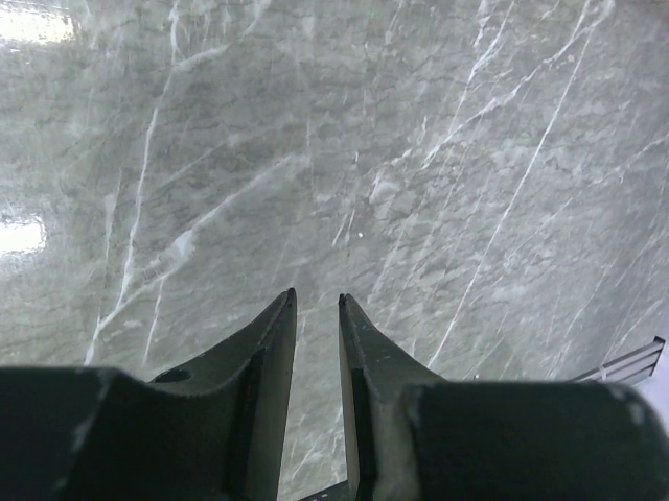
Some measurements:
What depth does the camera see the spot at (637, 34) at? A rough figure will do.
around 361 millimetres
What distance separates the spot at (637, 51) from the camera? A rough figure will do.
around 369 millimetres
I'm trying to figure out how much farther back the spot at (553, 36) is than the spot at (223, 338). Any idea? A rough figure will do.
around 43 millimetres
